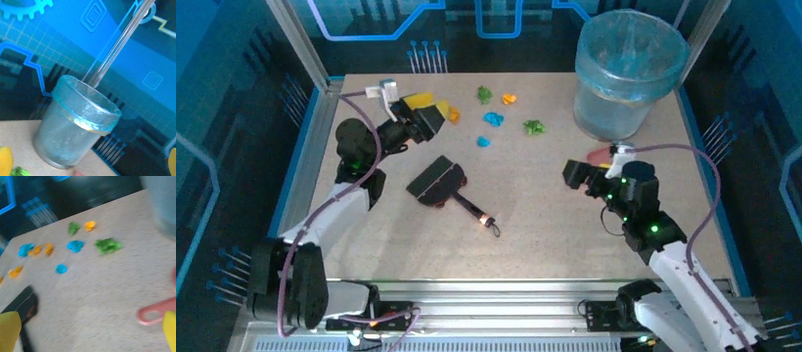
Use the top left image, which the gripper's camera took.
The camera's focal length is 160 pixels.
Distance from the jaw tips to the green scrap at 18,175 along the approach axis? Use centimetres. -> Close to 21.0 cm.
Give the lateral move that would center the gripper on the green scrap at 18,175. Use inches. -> Close to 7.4 in left.
